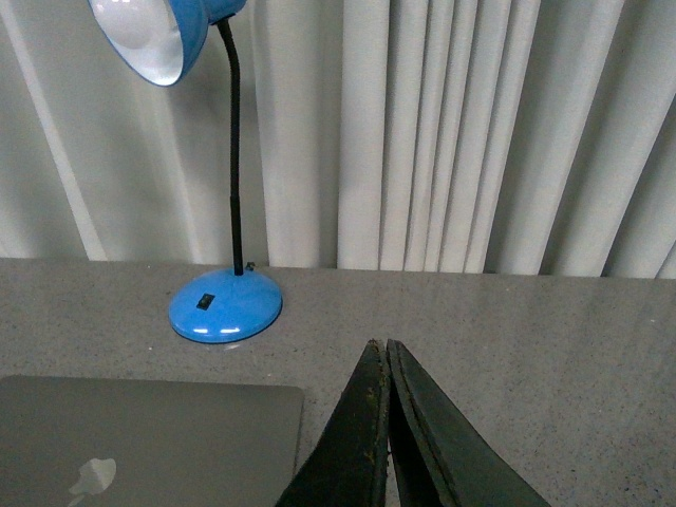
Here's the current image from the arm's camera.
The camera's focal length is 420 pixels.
Operator: How far away from the viewer does the spot at pixel column 280, row 226 sit? [mm]
Robot: 586
Operator: What's the camera's distance to the spot at pixel column 51, row 421? [mm]
Robot: 376
Operator: How far away from the viewer does the spot at pixel column 222, row 353 sit? [mm]
Robot: 466
Operator: I'd like the distance from the camera to the spot at pixel column 92, row 154. [mm]
Robot: 550
Operator: How far does the camera sit from the spot at pixel column 20, row 360? [mm]
Robot: 451
Operator: Between the spot at pixel column 576, row 429 and the spot at pixel column 20, row 360, how far is it? [mm]
Robot: 569
Operator: need distance the spot at pixel column 51, row 421 to the spot at pixel column 92, row 154
[mm]
Robot: 341
Operator: Q: distance between the spot at pixel column 222, row 353 and the spot at pixel column 496, row 401? [mm]
Robot: 292
